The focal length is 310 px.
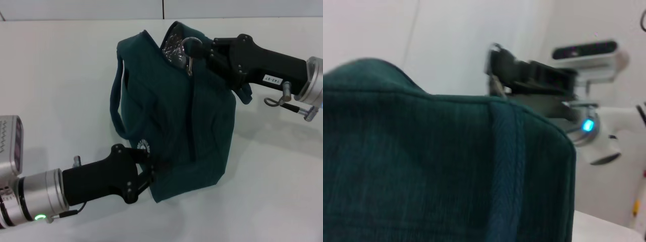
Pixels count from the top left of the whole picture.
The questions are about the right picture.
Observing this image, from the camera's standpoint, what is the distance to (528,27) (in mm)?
1238

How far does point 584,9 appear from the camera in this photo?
142.4 cm

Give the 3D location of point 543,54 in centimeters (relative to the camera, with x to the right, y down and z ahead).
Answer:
(30.3, -32.9, 149.6)

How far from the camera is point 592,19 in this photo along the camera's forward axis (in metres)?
1.403

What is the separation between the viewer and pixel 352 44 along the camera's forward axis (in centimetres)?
50.5

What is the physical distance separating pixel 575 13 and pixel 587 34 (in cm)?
11.7

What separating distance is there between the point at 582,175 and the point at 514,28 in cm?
70.4

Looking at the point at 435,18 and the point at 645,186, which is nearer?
the point at 435,18

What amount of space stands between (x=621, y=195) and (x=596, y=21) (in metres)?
0.768

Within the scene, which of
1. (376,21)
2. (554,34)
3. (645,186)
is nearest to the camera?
(376,21)

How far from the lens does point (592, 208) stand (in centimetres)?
132.0

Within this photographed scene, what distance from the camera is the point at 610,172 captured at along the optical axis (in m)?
1.300

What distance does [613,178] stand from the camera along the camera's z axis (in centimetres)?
128.9

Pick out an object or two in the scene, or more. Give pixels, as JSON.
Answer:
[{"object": "bag", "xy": [424, 167]}]

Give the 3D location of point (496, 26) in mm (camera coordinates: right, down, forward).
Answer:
(49, -304, 974)

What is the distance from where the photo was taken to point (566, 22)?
145.8 centimetres

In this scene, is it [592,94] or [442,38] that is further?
[592,94]

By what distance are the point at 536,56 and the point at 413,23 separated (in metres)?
0.928
